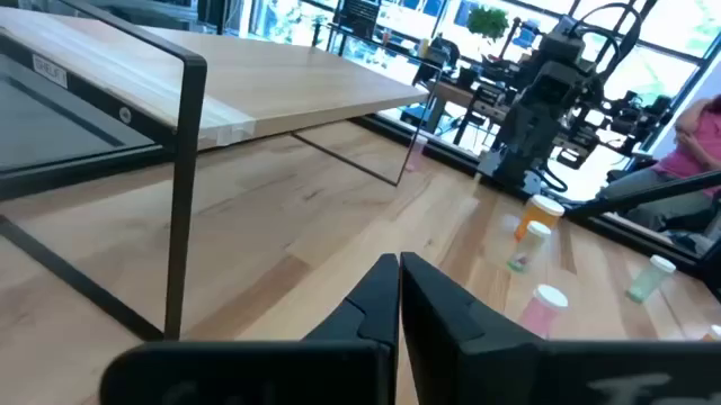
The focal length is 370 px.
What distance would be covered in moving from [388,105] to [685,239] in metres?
0.70

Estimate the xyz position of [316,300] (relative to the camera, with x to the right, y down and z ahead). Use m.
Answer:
(-0.040, 0.079, 0.305)

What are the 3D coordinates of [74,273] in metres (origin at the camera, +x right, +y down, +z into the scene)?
(-0.204, 0.048, 0.255)

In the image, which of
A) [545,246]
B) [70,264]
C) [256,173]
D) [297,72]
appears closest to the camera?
[70,264]

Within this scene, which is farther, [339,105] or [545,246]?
[545,246]

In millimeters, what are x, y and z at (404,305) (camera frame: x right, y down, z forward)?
(10, 24, 89)

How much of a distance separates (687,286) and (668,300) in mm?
116

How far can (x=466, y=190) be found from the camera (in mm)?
646

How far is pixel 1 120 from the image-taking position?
168.3cm

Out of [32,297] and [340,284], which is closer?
[32,297]

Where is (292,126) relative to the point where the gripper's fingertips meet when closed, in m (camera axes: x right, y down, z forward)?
(-0.057, -0.071, 0.129)

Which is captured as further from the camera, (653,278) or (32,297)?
(653,278)

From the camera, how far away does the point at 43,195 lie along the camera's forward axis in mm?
312

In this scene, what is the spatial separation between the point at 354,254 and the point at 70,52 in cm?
27.2

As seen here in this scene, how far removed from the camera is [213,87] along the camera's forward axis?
233 mm

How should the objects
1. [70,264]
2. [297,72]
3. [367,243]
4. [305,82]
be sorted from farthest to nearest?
[367,243], [297,72], [305,82], [70,264]

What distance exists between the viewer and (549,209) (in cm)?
49.4

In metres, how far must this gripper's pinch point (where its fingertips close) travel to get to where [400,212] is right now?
0.39

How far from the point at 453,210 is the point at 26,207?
1.595 ft

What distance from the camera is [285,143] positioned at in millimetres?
580

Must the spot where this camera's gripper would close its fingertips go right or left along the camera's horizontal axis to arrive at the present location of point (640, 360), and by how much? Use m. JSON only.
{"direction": "right", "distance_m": 0.017}

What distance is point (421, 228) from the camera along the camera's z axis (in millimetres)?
471

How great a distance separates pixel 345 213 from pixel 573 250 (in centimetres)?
37.8

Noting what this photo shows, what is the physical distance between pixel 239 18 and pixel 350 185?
14.995ft

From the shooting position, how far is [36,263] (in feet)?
0.83

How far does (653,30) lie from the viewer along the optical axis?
11.219ft

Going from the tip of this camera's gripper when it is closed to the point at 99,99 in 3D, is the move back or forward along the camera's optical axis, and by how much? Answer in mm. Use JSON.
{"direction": "forward", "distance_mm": 63}
